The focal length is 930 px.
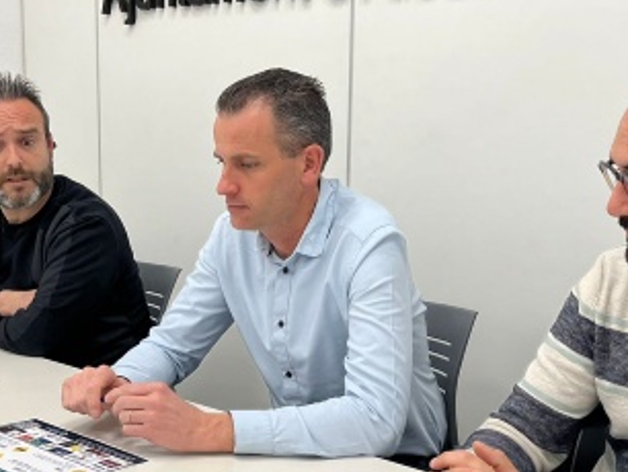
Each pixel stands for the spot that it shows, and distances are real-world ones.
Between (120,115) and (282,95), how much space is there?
218cm

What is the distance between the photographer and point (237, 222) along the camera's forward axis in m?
2.02

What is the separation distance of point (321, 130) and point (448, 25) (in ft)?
3.44

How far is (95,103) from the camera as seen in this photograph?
4.15m

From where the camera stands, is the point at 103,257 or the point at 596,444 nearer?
the point at 596,444

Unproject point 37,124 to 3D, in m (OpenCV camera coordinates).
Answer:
(-0.81, -0.32, 2.78)

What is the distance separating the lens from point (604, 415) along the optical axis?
62.6 inches

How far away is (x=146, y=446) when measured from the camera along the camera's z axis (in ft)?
5.48

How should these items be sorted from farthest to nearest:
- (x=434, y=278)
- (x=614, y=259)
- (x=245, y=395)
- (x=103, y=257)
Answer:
1. (x=245, y=395)
2. (x=434, y=278)
3. (x=103, y=257)
4. (x=614, y=259)

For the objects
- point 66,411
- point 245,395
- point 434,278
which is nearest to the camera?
point 66,411

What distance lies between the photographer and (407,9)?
3015mm

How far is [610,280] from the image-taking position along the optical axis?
1.52 metres

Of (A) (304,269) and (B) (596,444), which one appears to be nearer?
(B) (596,444)

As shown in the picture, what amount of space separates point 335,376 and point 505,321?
3.07 ft

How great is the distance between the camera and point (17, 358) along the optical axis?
2331 mm

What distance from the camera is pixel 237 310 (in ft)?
7.19

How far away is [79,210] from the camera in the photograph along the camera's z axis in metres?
2.60

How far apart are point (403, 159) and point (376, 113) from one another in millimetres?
184

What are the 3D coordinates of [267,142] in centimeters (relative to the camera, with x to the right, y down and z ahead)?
(-10, -19, 197)

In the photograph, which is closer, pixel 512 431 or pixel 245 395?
pixel 512 431

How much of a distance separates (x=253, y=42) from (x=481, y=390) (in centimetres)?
152

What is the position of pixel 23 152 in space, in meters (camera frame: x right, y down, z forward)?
(-0.82, -0.23, 2.70)

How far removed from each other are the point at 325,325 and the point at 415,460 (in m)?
0.36
